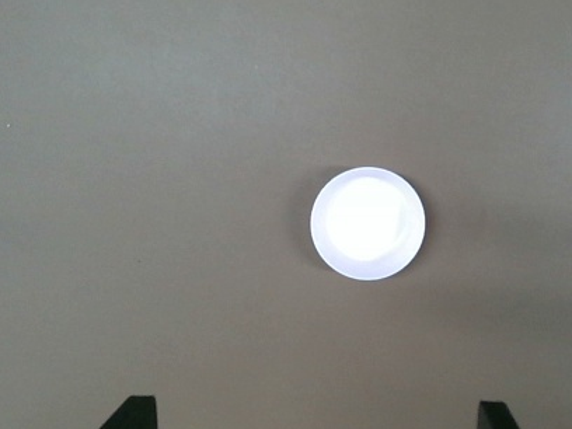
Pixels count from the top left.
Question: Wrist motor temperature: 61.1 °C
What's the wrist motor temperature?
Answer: The wrist motor temperature is 61.1 °C.

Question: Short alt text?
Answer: White dish on a plain brownish-grey surface

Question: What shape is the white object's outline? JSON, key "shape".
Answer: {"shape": "circle"}

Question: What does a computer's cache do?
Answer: A cache keeps frequently used data close at hand so it can be accessed faster.

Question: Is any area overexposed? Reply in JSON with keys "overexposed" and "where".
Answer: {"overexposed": true, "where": "centre of the white object"}

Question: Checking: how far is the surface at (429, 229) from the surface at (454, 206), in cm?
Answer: 4

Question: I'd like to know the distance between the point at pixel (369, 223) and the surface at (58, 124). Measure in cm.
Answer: 36

